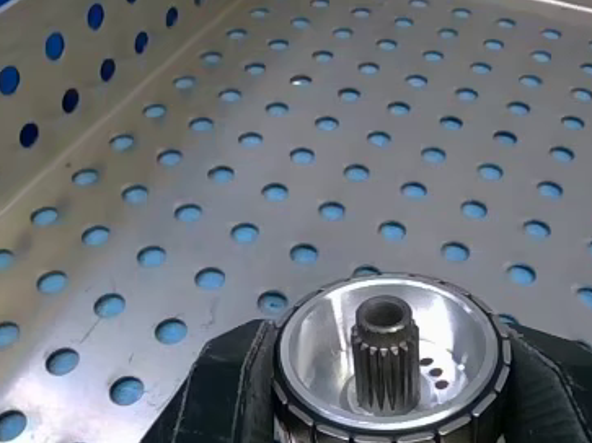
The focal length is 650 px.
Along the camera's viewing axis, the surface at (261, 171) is 0.166 m out.
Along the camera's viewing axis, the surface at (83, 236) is 0.150 m out.
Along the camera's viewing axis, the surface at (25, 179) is 0.158 m out.
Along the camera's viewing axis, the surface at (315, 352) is 0.095 m out.
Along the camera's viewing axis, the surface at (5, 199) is 0.155 m out.
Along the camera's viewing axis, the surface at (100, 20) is 0.166 m out.
